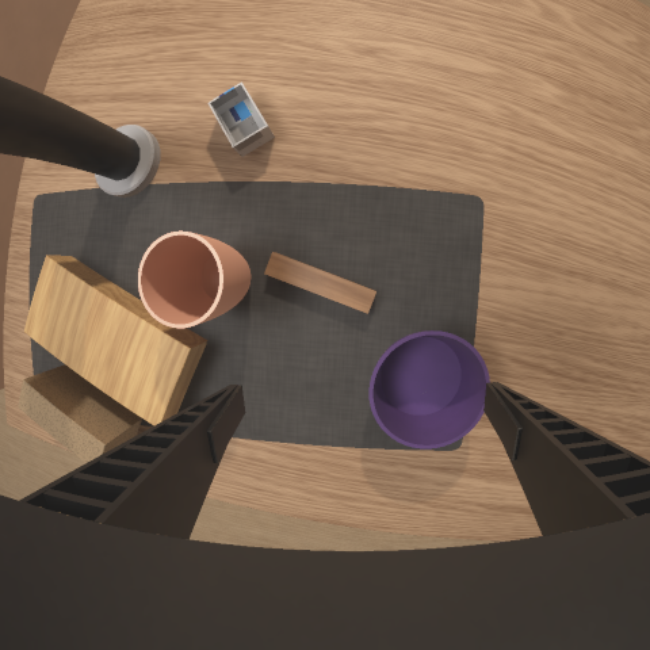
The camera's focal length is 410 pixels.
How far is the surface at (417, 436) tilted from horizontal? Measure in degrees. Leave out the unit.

80

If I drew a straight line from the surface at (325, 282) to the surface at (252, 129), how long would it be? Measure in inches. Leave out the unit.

7.8

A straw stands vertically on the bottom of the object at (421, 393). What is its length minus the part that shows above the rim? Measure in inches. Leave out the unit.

2.4

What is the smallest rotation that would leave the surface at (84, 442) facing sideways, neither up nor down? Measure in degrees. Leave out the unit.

89

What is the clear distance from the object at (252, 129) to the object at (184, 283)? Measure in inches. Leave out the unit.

4.0

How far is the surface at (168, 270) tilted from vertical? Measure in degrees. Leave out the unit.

2

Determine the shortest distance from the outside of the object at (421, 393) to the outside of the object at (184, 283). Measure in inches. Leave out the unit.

5.8

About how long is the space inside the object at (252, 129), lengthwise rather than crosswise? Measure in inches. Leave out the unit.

2.4

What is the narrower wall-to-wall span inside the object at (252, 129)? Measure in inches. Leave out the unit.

1.6

